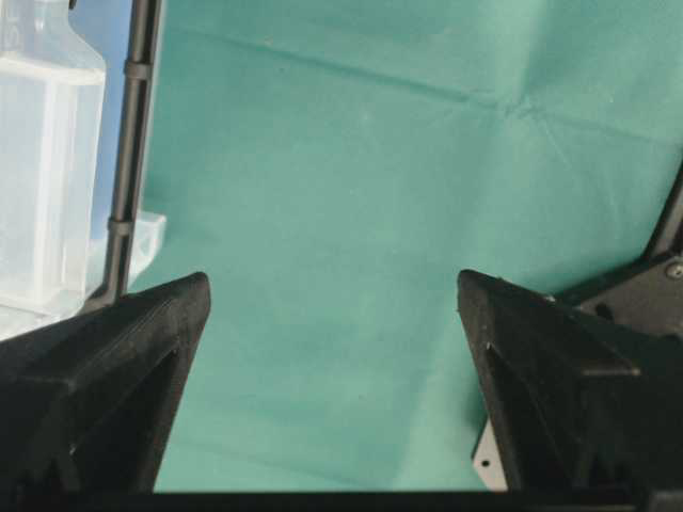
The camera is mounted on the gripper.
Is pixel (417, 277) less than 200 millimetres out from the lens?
no
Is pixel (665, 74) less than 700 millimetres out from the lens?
yes
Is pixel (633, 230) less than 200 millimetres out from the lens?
no
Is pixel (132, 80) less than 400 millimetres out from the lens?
yes
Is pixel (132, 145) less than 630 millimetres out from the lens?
yes
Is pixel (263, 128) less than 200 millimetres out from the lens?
no
